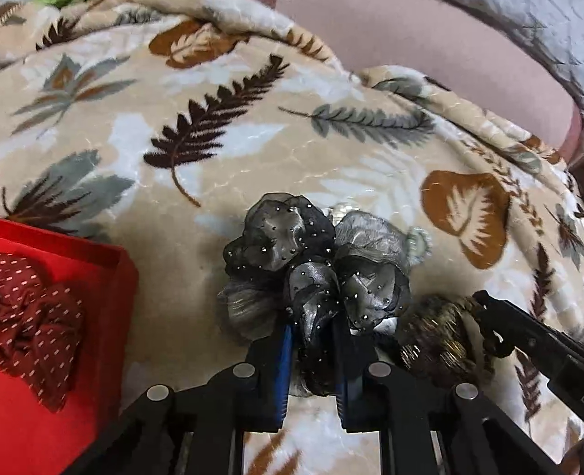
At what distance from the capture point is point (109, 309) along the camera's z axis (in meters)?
0.118

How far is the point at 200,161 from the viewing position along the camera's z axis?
0.211 metres

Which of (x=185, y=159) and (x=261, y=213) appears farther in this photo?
(x=185, y=159)

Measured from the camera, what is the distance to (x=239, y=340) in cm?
15.9

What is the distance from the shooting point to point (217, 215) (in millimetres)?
194

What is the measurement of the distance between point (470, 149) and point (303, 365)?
0.352 meters

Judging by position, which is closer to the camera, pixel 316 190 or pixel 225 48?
pixel 316 190

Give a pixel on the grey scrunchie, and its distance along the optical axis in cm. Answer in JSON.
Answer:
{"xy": [314, 266], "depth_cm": 11.9}

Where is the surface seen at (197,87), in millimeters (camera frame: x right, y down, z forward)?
(-100, -154, 252)

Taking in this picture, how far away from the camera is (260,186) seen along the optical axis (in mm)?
212

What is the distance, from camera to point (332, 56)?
0.345 m

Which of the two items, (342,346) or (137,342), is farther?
(137,342)

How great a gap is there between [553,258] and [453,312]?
9.92 inches

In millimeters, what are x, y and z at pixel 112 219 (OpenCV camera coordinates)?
(-129, -13, 173)

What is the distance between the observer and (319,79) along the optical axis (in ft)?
0.987

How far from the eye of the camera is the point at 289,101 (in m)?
0.267

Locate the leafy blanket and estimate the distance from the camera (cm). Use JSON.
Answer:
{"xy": [231, 165], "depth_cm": 21.5}

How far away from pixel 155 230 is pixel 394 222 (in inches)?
7.33

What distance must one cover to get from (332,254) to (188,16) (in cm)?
37.8

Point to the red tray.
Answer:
[38,418]
